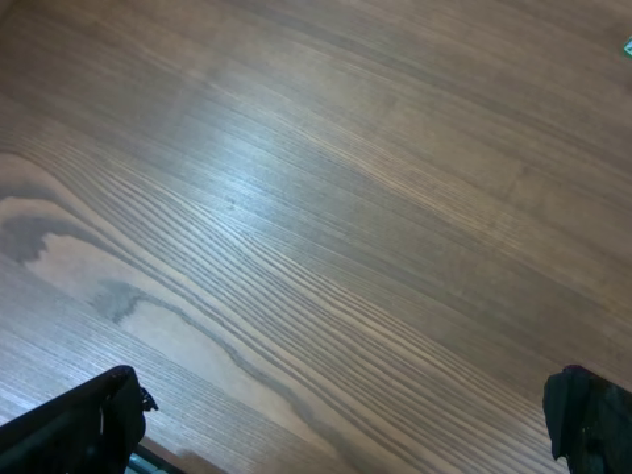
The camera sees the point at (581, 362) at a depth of 16.4 inches.
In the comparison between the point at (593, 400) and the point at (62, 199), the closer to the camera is the point at (593, 400).
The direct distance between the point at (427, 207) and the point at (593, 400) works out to 15.7 inches.
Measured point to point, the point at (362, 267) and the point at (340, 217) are 2.4 inches apart.
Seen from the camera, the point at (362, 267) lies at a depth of 18.0 inches.
